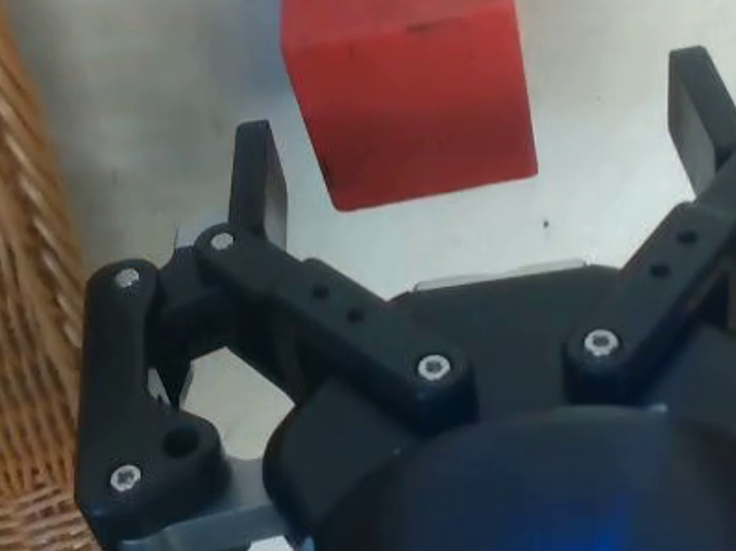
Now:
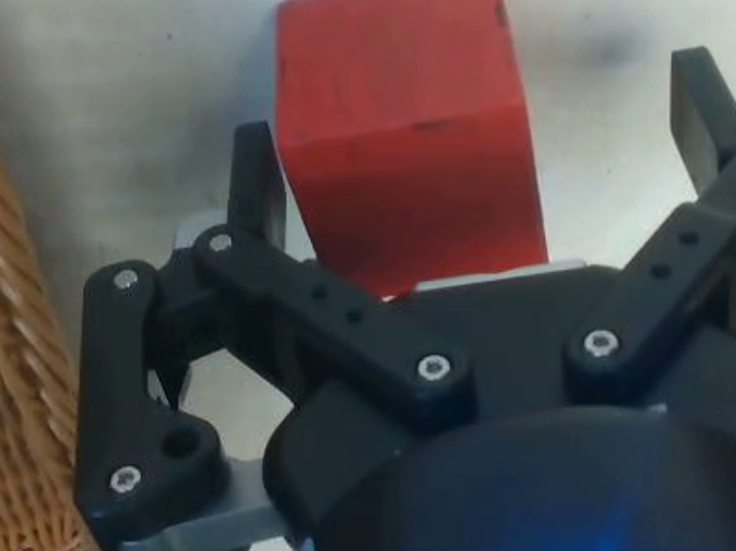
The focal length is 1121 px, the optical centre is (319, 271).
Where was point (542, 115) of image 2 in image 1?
[534, 41]
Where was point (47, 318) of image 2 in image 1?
[63, 218]
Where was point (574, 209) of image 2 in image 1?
[565, 138]
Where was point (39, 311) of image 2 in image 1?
[57, 211]
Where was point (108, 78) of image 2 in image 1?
[121, 1]
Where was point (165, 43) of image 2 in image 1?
out of view
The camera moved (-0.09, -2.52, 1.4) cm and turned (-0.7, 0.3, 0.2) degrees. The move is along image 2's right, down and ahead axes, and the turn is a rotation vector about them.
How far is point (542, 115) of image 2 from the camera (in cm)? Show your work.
Match in image 1: (534, 41)
Lens distortion: small
Without the rotation = (534, 41) rotated by (0.7, -0.3, -0.2) degrees = (528, 26)
Parallax in y = 26 − 115 = -89 px
Pixels from centre = 26 − 271 = -245 px
Depth = (focal length × move down − pixels from centre × move ahead) / parallax = (1121 × (-2.52) − (-245) × 1.4) / (-89) = (-2824.92 − (-343)) / (-89) = -2481.92 / (-89) = 27.9 cm
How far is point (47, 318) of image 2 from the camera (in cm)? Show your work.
Match in image 1: (63, 218)
Lens distortion: small
Without the rotation = (63, 218) rotated by (0.7, -0.3, -0.2) degrees = (56, 205)
Parallax in y = 205 − 318 = -113 px
Pixels from centre = 205 − 271 = -66 px
Depth = (focal length × move down − pixels from centre × move ahead) / parallax = (1121 × (-2.52) − (-66) × 1.4) / (-113) = (-2824.92 − (-92.4)) / (-113) = -2732.52 / (-113) = 24.2 cm
